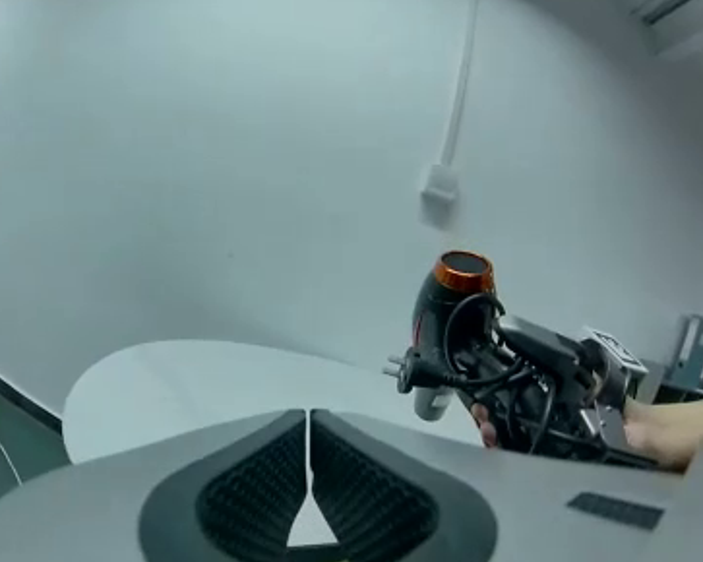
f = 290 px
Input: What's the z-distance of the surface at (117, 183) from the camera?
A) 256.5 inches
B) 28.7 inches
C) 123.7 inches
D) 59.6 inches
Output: B
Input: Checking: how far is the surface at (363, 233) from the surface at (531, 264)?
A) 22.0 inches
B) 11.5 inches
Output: A
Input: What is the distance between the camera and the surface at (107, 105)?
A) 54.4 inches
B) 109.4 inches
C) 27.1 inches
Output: C
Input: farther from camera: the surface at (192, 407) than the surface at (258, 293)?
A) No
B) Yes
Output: A
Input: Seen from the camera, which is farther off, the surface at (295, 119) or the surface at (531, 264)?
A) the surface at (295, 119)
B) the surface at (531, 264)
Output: B
